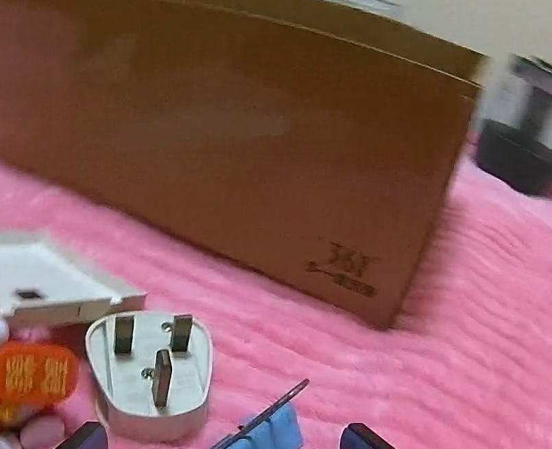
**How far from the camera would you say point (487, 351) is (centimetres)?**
25.8cm or so.

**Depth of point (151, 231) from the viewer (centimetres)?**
I'd say 28.6cm.

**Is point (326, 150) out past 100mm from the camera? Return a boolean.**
true

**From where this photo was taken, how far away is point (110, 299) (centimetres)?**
Approximately 19.4cm.

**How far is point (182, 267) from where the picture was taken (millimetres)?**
The camera is 263mm from point (182, 267).

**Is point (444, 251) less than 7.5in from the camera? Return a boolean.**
false

